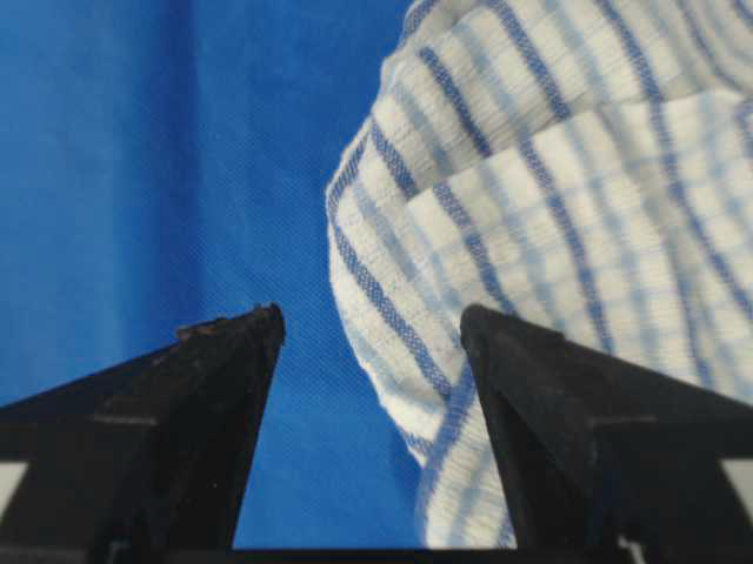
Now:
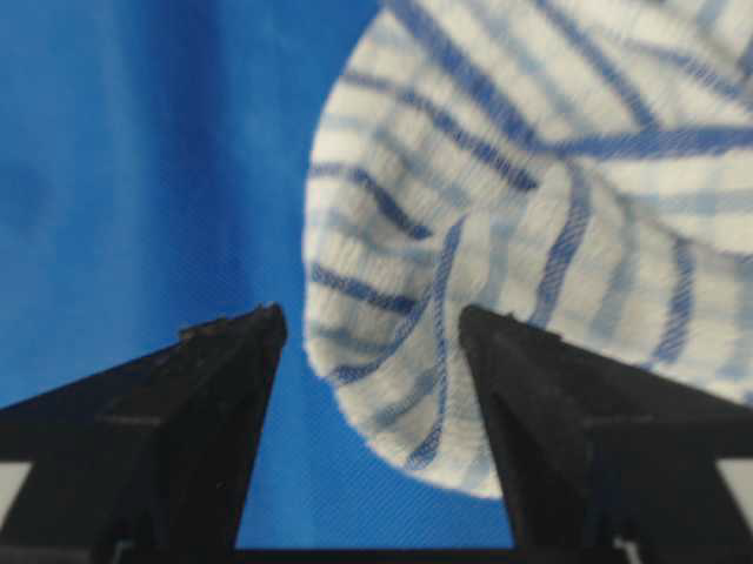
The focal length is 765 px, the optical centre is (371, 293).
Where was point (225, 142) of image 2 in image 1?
hidden
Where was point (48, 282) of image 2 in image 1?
hidden
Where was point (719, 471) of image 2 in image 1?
on the gripper
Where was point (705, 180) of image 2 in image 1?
hidden
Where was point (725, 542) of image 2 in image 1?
on the gripper
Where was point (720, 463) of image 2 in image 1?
on the gripper
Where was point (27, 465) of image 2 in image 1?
on the gripper
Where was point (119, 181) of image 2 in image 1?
hidden
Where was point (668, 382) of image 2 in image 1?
on the gripper
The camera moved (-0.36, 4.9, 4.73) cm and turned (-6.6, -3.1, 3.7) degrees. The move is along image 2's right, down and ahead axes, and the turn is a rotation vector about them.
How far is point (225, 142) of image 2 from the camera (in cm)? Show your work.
Same point in image 1: hidden, so can't triangulate
Depth by eye ~ 21.0 cm
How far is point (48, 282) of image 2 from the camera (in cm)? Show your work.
Same point in image 1: hidden, so can't triangulate
Depth by eye ~ 21.4 cm
